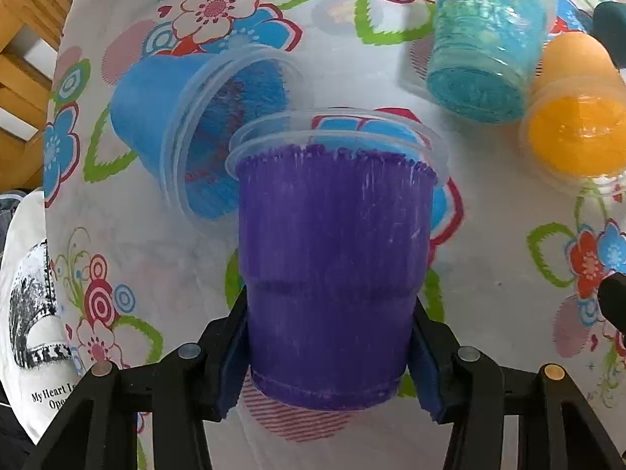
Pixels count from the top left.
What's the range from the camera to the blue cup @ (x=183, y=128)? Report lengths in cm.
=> 8.3 centimeters
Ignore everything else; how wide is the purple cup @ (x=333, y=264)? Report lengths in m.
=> 0.054 meters
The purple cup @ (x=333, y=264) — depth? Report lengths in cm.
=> 7.3 centimeters
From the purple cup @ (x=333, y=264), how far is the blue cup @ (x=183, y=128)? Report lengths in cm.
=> 5.9 centimeters
